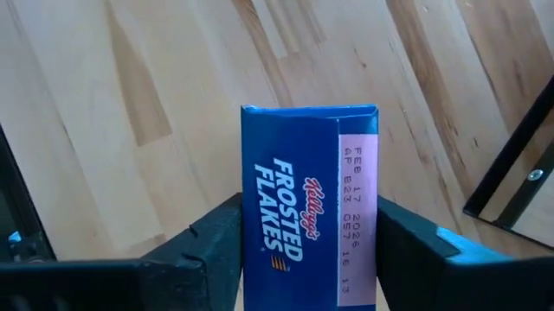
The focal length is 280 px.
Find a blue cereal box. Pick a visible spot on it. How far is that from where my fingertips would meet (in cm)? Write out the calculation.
Where the fingertips would meet: at (309, 204), depth ≈ 10.9 cm
Blue cereal box: at (310, 146), depth ≈ 8.1 cm
Ahead = object depth - fingertip depth = 8.1 - 10.9 = -2.8 cm
Right of the fingertips ≈ -0.3 cm
Down from the fingertips ≈ -2.1 cm
Distance = sqrt(ahead^2 + right^2 + down^2) = sqrt((-2.8)^2 + (-0.3)^2 + (-2.1)^2) = 3.5 cm
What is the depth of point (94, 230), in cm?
22.5
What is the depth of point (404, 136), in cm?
20.2
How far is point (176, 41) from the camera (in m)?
0.213
